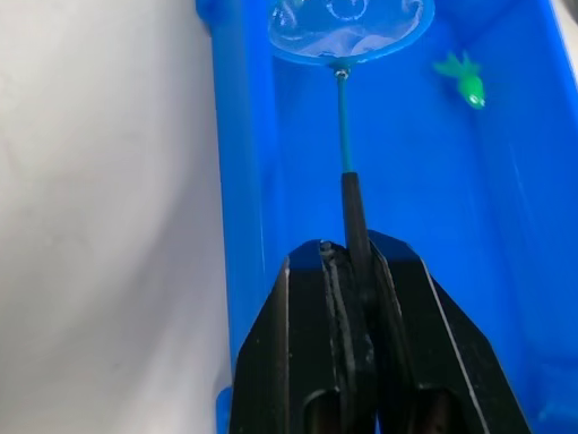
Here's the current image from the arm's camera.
Where along the depth axis is pixel 519,246, counting from the camera? 247 mm.
What's the distance to pixel 261,170 from the camera position? 151 mm.
how far away is pixel 522,8 from the camera in this shot 243 mm.
From where this photo was taken, how far away is pixel 9,267? 165 mm.
